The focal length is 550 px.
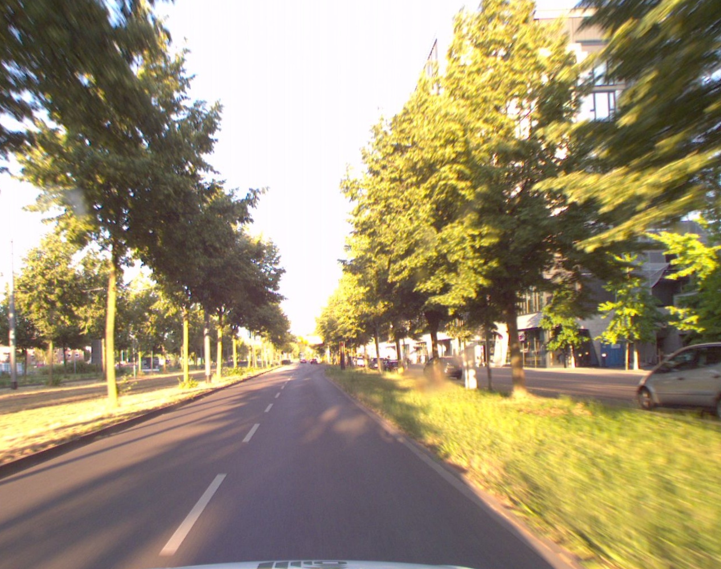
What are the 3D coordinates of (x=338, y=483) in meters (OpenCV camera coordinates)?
(-0.29, 2.36, 6.42)

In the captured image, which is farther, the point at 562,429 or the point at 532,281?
the point at 532,281

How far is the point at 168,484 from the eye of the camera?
6198 millimetres

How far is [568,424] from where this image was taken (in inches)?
428

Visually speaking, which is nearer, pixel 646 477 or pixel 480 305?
pixel 646 477

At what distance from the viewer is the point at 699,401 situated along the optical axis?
12125 millimetres

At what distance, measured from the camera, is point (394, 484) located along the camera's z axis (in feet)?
21.1

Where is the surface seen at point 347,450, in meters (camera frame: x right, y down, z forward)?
(-0.24, 2.68, 8.78)

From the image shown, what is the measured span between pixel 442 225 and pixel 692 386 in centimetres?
699

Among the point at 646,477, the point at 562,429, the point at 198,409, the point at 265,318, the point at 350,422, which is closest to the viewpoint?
the point at 646,477

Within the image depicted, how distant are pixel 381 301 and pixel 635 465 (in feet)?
59.6

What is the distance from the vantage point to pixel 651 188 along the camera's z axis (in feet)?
23.3

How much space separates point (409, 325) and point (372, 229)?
15.3 metres

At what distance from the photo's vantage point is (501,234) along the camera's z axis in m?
14.6

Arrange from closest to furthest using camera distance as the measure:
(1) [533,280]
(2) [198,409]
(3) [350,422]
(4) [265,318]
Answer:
1. (3) [350,422]
2. (2) [198,409]
3. (1) [533,280]
4. (4) [265,318]

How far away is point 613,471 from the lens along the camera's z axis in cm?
627

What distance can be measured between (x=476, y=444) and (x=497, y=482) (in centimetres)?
205

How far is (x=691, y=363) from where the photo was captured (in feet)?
41.6

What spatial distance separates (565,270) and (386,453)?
8.52m

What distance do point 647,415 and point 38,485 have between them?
10.8m

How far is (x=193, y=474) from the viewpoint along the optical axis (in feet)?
22.1

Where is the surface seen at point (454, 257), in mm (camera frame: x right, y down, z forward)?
(2149, -593, 13760)

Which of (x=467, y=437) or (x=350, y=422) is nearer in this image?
(x=467, y=437)
